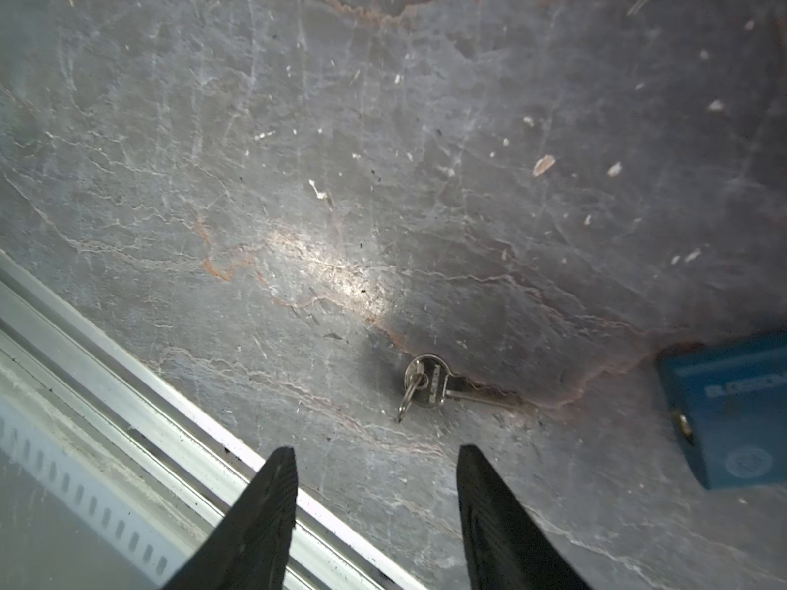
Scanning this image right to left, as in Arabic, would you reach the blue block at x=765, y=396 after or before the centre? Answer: before
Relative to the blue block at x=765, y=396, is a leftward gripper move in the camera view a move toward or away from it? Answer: away from
